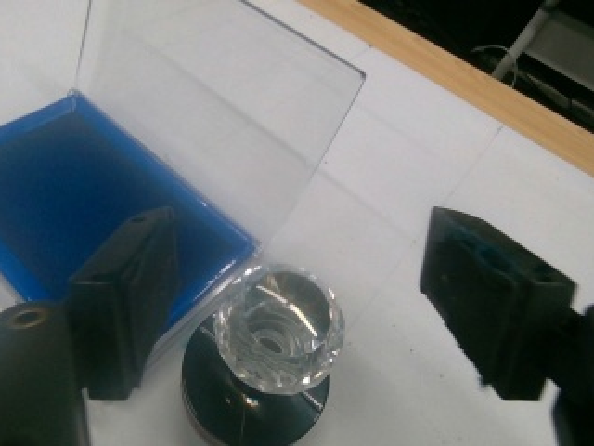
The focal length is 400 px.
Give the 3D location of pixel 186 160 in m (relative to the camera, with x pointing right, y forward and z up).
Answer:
(-0.061, 0.217, 0.034)

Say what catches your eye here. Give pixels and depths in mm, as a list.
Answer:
- stamp (279, 346): 101 mm

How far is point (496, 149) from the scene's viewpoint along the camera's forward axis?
291 millimetres

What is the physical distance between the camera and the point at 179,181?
190 mm

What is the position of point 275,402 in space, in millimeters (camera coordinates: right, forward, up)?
(-7, 133, -59)

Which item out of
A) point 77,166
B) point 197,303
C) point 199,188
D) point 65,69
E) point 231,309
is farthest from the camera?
point 65,69

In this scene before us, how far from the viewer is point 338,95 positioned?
15.2cm

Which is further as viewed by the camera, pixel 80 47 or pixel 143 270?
pixel 80 47

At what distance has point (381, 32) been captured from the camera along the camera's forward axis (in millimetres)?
392

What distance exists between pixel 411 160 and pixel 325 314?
0.597 feet

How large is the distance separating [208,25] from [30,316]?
0.468 ft

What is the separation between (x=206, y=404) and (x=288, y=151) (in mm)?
107

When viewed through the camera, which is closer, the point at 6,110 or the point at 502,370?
the point at 502,370

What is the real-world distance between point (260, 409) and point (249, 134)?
117 millimetres

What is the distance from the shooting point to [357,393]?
16.8 cm

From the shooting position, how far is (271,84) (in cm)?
16.6

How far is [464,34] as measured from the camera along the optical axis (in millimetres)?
1579

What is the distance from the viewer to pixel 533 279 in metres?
0.07
